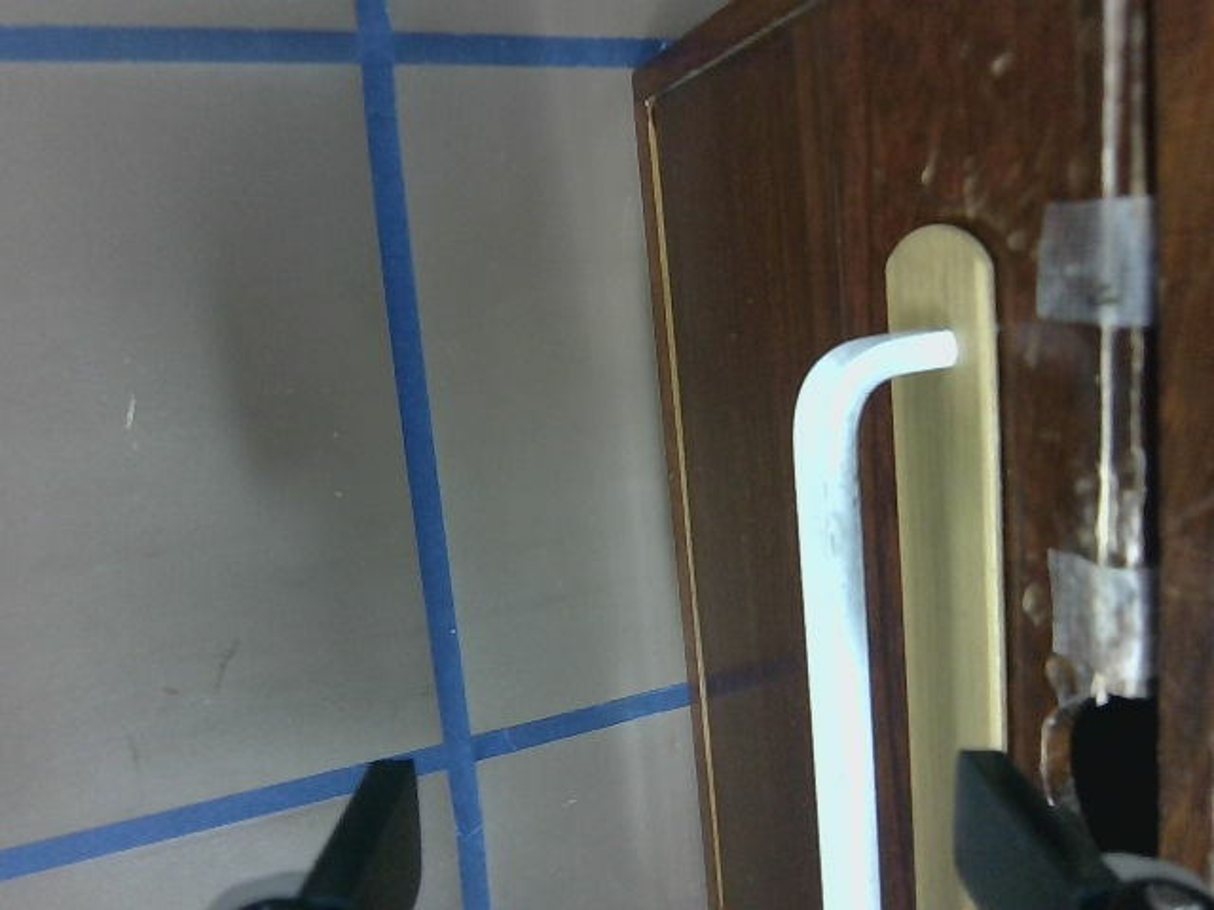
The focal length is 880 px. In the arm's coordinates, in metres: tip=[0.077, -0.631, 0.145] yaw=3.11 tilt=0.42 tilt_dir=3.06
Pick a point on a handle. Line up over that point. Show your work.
Handle: at (831, 624)
Going straight down, the gripper lands at: (461, 568)
Gap right in the picture ≈ 0.037 m
Gap up in the picture ≈ 0.021 m (as if seen from straight overhead; perspective puts the point's pixel below the landing spot)
Picture right, in the arm's axes = (cos(yaw), sin(yaw)) = (cos(3.11), sin(3.11)) = (-1.000, 0.032)
Picture up, in the arm's axes = (-sin(yaw), cos(yaw)) = (-0.032, -1.000)
Move = gap right × picture right + gap up × picture up = 0.037 × (-1.000, 0.032) + 0.021 × (-0.032, -1.000) = (-0.038, -0.020) m
Target = tip + move = (0.077, -0.631) + (-0.038, -0.020) = (0.039, -0.651) m
Length of the move = √((-0.038)² + (-0.020)²) = 0.043 m
Already lined up (within 0.02 m)? 0.043 ≥ 0.02, so no
